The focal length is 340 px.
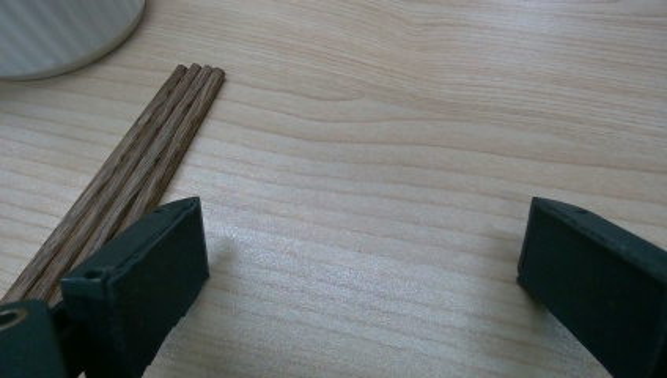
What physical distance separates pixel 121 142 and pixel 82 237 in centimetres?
3.3

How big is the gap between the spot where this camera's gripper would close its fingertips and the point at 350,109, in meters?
0.04

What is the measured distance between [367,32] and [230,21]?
2.34 inches

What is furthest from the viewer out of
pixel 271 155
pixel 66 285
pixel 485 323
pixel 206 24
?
pixel 206 24

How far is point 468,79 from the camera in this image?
5.21 inches

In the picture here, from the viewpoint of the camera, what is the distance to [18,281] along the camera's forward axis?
0.09 m

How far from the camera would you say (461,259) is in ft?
0.33

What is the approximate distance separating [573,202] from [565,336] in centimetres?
4.2

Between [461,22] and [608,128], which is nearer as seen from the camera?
[608,128]

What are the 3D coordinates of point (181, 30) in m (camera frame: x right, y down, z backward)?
(-0.064, -0.067, -0.145)

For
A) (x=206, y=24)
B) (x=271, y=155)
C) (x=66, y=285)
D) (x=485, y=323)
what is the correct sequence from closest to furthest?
(x=66, y=285), (x=485, y=323), (x=271, y=155), (x=206, y=24)

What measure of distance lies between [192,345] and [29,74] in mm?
119

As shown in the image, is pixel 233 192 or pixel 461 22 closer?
pixel 233 192

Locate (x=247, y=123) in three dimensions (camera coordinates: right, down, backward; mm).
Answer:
(-30, -23, -122)

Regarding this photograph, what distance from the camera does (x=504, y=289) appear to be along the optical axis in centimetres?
9.6

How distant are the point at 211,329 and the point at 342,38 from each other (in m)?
0.12

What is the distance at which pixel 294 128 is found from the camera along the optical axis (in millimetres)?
121

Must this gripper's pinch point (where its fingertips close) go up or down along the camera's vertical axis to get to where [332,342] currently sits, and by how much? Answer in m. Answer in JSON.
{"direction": "down", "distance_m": 0.034}

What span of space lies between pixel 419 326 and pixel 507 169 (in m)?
0.06

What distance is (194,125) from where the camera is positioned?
11.9cm

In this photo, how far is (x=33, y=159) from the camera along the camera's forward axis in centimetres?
11.6

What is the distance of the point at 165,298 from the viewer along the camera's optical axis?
0.07 metres

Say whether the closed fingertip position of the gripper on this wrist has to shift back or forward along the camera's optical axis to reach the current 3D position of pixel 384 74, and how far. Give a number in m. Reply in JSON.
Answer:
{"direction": "forward", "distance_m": 0.021}

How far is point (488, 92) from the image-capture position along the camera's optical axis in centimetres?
12.9

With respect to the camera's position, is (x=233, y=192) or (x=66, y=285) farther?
(x=233, y=192)

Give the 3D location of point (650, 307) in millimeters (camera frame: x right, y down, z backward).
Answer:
(51, 19, -55)

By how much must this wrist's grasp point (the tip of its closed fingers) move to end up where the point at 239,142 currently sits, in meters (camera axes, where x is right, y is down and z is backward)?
(-0.041, -0.023, -0.006)
